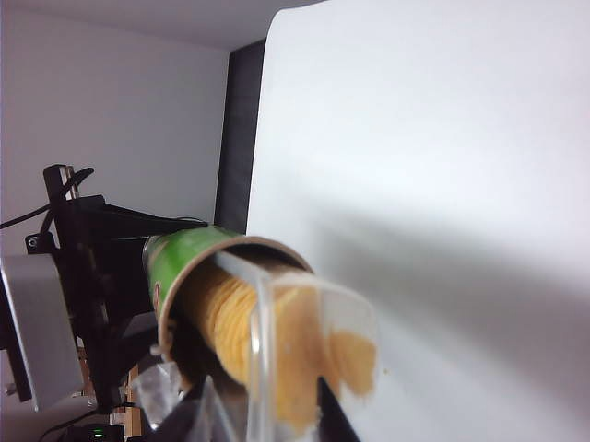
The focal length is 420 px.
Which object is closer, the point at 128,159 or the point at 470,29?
the point at 470,29

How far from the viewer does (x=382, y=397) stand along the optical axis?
294 millimetres

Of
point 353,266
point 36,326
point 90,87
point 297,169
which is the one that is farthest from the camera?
point 90,87

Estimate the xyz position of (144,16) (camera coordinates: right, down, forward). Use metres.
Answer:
(-0.756, -0.988, 2.043)

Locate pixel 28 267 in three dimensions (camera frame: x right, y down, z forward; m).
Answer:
(-0.132, 0.023, 0.205)

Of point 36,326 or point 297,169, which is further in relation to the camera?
point 297,169

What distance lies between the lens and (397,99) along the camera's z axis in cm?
29.7

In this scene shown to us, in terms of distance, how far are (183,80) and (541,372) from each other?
2.732 metres

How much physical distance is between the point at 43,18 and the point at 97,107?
1.598 feet

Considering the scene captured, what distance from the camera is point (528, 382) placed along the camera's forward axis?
0.637ft

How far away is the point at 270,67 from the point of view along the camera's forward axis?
1.855 ft

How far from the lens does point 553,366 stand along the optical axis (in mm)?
183

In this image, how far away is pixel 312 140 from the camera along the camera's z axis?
426 mm

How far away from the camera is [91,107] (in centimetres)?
234.3

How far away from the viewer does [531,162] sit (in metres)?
0.199

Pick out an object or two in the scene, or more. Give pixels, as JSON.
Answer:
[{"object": "can", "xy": [184, 253]}, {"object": "tray", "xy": [304, 349]}]

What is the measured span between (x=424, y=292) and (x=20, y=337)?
21.8 centimetres

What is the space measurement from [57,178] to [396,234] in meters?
0.223
